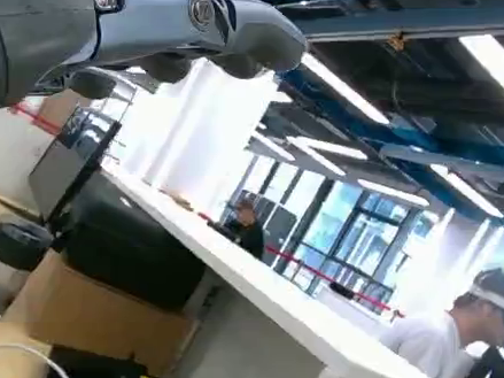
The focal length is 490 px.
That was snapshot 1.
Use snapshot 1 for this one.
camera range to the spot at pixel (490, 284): 1868 millimeters.
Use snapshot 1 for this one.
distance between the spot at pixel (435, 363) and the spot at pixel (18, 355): 1493 millimeters.
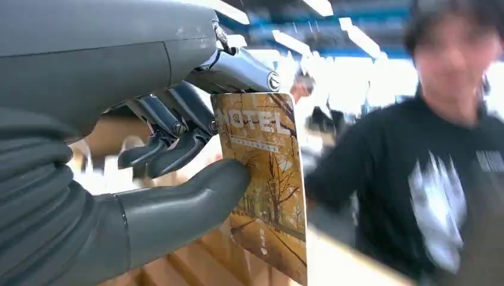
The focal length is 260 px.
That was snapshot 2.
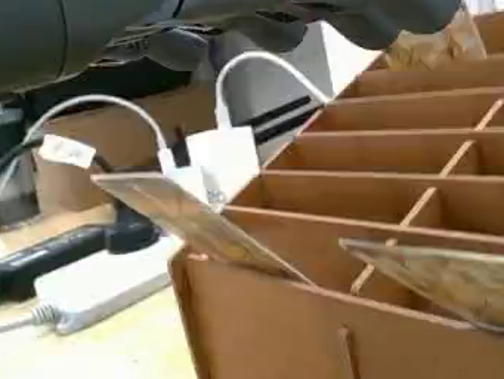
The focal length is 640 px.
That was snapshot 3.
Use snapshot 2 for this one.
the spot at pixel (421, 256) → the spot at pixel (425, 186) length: 165 millimeters.
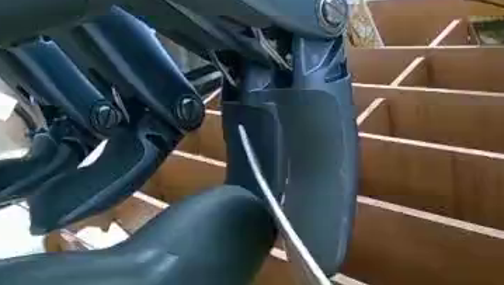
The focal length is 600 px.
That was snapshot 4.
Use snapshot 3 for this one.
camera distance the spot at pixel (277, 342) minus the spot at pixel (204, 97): -657 millimeters.
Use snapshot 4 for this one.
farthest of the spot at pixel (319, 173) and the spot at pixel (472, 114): The spot at pixel (472, 114).
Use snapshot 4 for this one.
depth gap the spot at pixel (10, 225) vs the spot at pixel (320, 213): 288 millimeters.
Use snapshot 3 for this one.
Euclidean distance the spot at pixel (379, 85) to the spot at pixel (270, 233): 96 millimeters.
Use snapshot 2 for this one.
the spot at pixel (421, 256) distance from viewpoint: 582 millimeters.
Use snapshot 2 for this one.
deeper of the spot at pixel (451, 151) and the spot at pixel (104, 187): The spot at pixel (451, 151).
